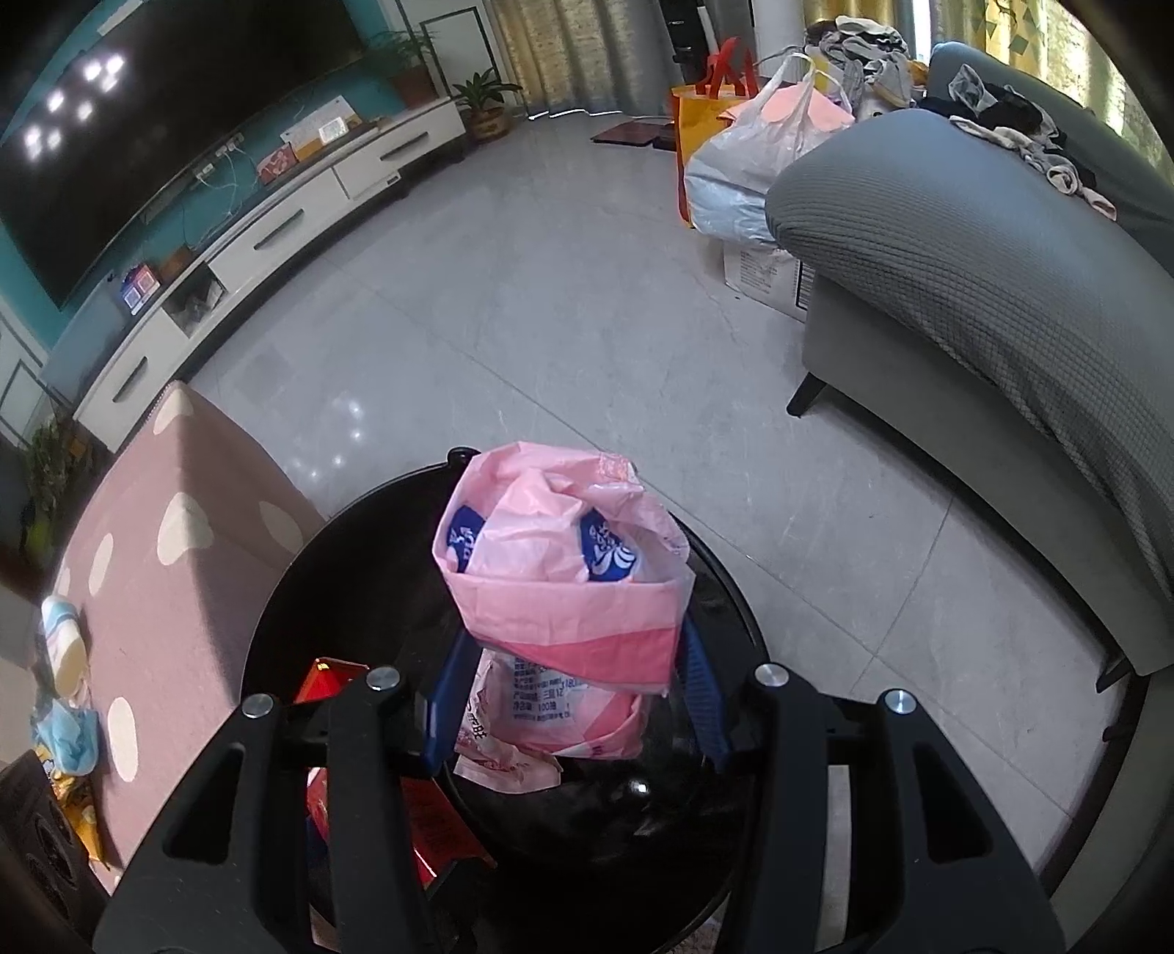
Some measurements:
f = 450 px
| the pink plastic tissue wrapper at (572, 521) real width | 5.7 centimetres |
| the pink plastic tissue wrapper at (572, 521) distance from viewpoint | 9.4 centimetres |
